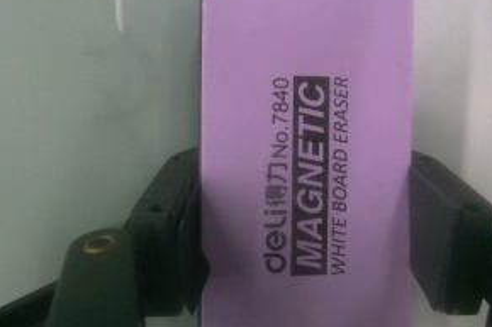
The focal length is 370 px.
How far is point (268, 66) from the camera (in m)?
0.08
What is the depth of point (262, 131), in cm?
7.8
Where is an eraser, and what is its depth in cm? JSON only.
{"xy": [309, 7], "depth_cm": 7.8}
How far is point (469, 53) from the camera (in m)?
0.15
